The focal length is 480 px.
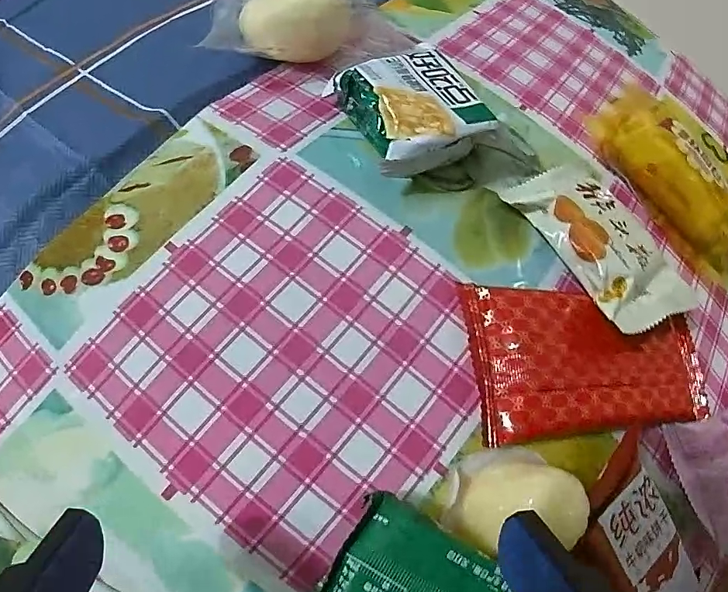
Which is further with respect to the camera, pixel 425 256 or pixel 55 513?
pixel 425 256

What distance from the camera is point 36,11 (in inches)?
9.64

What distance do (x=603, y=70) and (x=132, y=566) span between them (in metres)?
0.37

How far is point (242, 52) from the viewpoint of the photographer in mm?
213

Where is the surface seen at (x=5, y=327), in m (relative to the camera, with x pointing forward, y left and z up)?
(0.148, 0.139, -0.007)

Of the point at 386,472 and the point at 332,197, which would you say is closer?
the point at 386,472

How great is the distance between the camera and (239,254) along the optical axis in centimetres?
17.6

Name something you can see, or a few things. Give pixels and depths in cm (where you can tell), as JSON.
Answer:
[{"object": "wrapped bun", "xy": [291, 19], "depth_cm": 20.3}, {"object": "pale bun", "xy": [520, 506]}, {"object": "red packet", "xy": [579, 369], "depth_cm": 16.6}]

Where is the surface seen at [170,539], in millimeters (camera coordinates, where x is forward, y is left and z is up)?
(127, 61, -76)

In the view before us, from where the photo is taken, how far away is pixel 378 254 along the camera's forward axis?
18.4cm

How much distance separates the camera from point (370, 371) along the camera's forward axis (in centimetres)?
16.4

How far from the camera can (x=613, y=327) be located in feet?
0.58

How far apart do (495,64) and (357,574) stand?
0.27 meters

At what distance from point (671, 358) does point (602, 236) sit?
0.06 m

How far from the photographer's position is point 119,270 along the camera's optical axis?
0.544 ft

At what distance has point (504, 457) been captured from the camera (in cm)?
14.7

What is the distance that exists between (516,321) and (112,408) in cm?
14.8

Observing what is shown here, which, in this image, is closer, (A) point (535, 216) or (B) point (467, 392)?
(B) point (467, 392)
